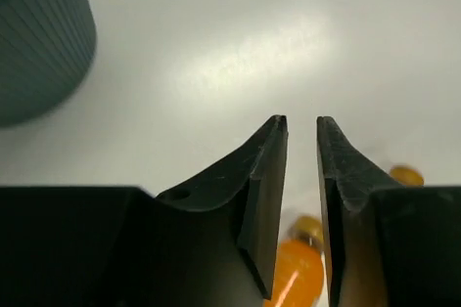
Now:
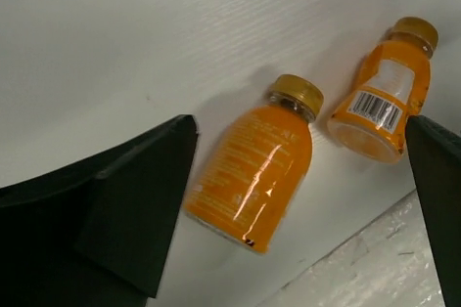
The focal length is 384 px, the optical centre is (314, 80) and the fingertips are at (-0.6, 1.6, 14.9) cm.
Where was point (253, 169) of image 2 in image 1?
[278, 292]
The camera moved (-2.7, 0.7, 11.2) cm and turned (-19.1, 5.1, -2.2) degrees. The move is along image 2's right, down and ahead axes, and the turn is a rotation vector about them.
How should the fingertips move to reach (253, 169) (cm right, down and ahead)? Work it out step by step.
Match in image 1: (278, 292)
Lens distortion: small, but the parallax is too slight for a reliable depth
Estimated depth ≈ 23.6 cm
Right of the camera = (x - centre x) * depth / focal length = (253 - 314) * 23.6 / 384 = -3.7 cm
Down from the camera = (y - centre y) * depth / focal length = (169 - 80) * 23.6 / 384 = 5.5 cm
Offset = (right, down, depth) - fingertips = (-3.7, 5.5, 23.6) - (-0.6, 1.6, 14.9) = (-3.1, 3.9, 8.7) cm
Is that point where the fingertips would close? no
